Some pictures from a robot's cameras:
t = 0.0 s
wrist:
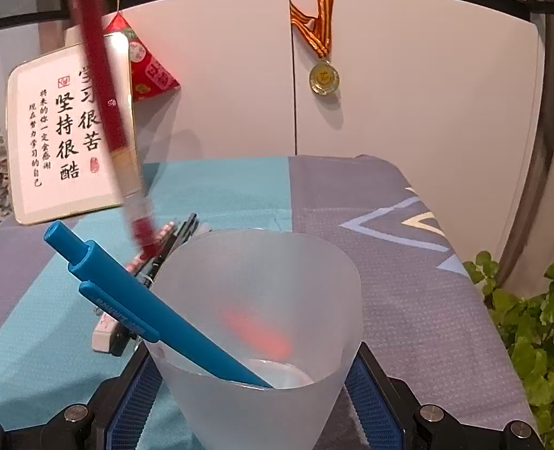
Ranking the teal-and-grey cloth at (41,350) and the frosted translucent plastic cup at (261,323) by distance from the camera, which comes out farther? the teal-and-grey cloth
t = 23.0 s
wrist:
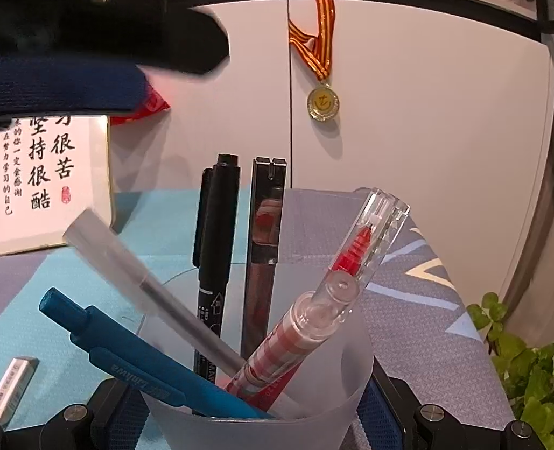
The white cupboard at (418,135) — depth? 55.4 centimetres
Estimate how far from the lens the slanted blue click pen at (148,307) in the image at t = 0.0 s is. 8.2 centimetres
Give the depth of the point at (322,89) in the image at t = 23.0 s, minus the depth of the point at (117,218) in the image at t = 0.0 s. 17.9 centimetres
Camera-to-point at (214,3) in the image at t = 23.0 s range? 51.7 centimetres
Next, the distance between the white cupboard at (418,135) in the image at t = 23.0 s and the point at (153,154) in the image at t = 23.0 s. 51.4 centimetres
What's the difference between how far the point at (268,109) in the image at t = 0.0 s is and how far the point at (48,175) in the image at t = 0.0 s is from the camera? 27.8 centimetres
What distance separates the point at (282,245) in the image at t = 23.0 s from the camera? 32.5 centimetres
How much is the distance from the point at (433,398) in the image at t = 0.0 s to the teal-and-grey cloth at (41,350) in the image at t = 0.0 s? 26.9 centimetres
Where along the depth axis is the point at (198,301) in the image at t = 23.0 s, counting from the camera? 11.9 centimetres
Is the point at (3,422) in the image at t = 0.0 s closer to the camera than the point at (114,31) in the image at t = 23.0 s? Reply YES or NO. NO
